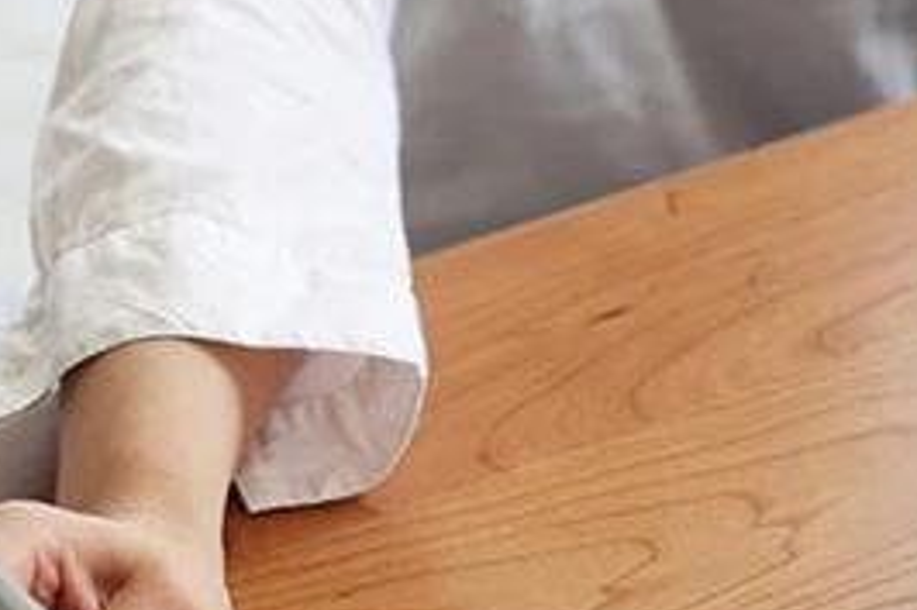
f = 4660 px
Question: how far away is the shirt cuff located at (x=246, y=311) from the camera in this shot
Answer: approx. 1.24 metres

